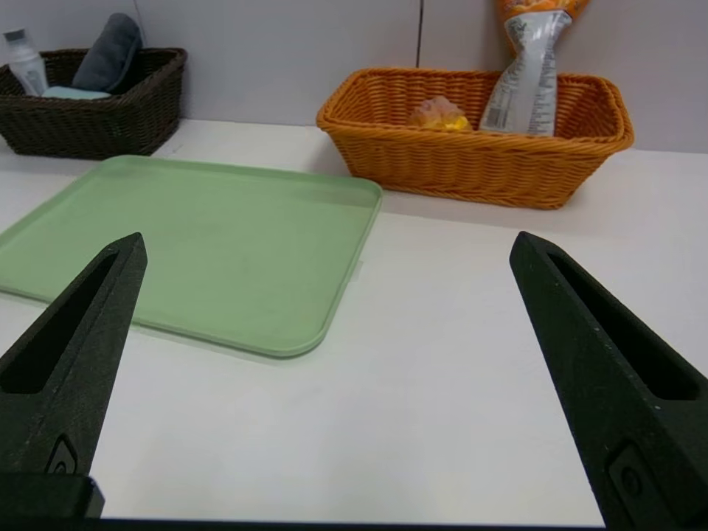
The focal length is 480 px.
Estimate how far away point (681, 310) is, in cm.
37.3
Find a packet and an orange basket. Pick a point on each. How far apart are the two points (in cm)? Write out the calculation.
Packet: pixel (522, 104), depth ≈ 49.8 cm
Orange basket: pixel (515, 170), depth ≈ 45.3 cm
Difference across the image ≈ 8.4 cm
Depth difference = 49.8 − 45.3 = 4.5 cm
Straight-line distance = √(difference across the image² + depth difference²) = √(8.4² + 4.5²) = 9.5 cm
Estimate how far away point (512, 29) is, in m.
0.49
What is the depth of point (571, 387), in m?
0.09
